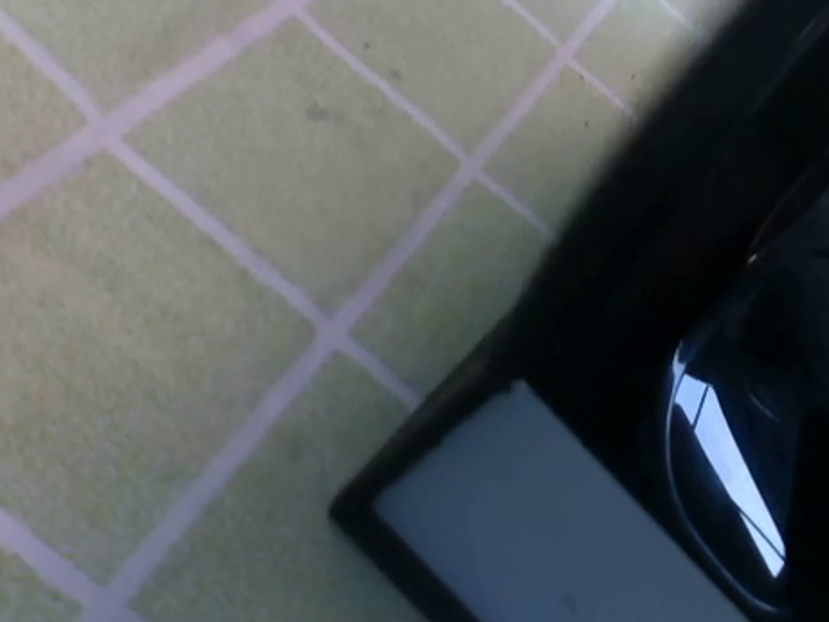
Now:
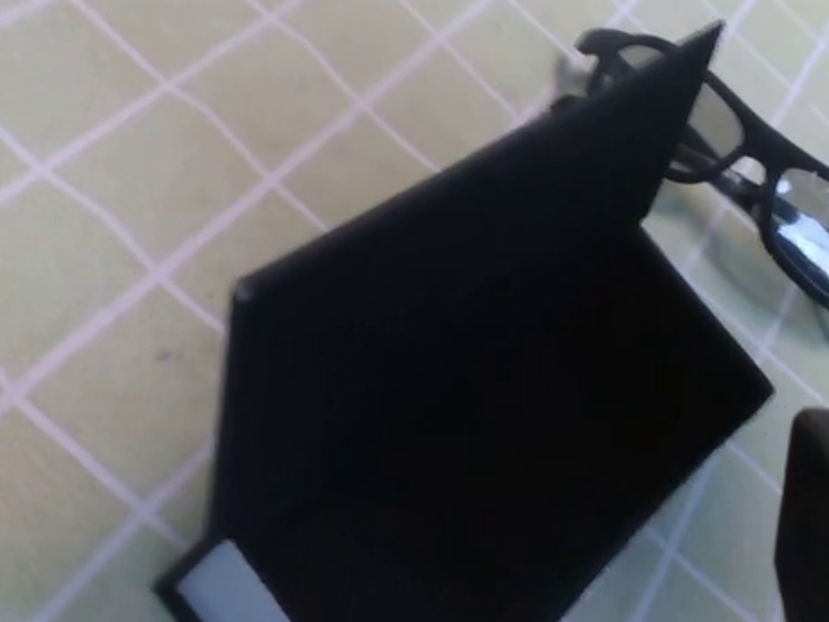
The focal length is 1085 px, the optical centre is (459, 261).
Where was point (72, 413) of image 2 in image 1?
[201, 173]
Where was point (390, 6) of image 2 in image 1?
out of view
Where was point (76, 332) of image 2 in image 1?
[189, 57]
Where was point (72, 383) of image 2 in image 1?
[194, 128]
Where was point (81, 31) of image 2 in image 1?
out of view
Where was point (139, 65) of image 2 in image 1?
out of view
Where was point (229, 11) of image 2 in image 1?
out of view
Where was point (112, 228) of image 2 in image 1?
out of view
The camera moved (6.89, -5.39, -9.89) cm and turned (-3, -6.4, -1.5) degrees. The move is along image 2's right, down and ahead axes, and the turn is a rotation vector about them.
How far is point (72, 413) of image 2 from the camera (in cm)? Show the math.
Match in image 1: (201, 173)
Lens distortion: small
With the camera's turn undone = (201, 173) rotated by (3, 6.4, 1.5) degrees = (328, 113)
Parallax in y = 113 - 413 = -300 px
Pixels from centre = 113 - 261 = -148 px
Depth = (focal length * move down - pixels from centre * move ahead) / parallax = (1085 * (-5.39) - (-148) * (-9.89)) / (-300) = (-5848.15 - 1463.72) / (-300) = -7311.87 / (-300) = 24.4 cm
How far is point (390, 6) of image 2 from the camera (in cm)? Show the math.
Match in image 1: out of view, so can't triangulate
Depth ~ 36.2 cm
